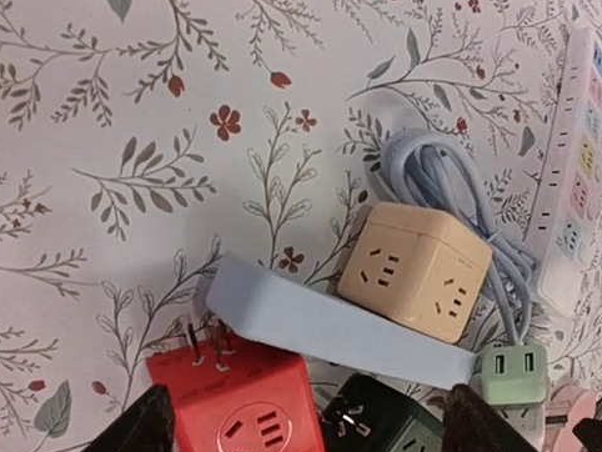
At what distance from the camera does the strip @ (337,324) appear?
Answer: The depth is 17.3 cm.
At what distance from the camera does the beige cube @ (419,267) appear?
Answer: The depth is 19.2 cm.
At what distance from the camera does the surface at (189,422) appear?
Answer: The depth is 14.5 cm.
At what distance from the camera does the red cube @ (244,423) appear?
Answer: The depth is 15.4 cm.
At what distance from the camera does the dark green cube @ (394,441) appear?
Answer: The depth is 19.6 cm.
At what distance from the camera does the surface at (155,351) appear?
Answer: The depth is 19.5 cm.
